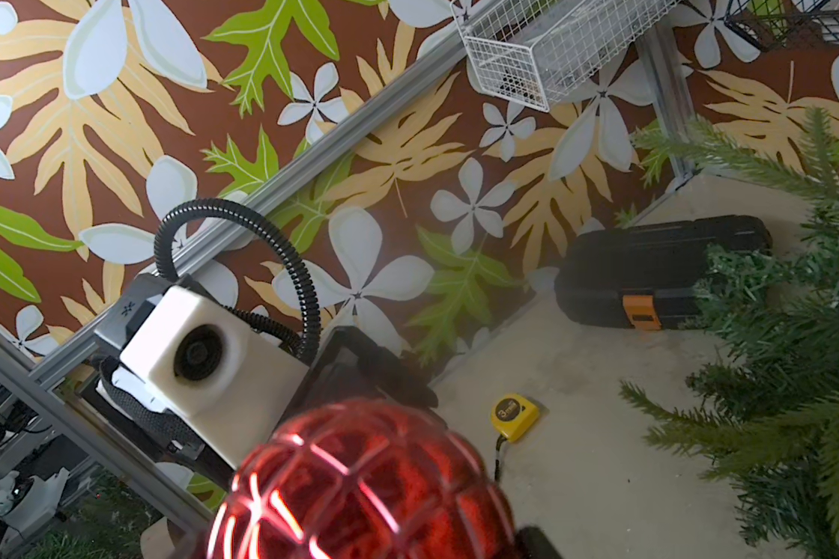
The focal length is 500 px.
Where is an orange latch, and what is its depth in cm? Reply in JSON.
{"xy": [641, 313], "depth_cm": 66.5}
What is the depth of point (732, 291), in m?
0.299
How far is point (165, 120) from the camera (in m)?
0.644
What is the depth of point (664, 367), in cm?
63.4
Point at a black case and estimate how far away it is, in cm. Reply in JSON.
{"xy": [646, 263], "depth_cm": 67.8}
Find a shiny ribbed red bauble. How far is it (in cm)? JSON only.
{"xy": [362, 557], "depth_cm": 6.8}
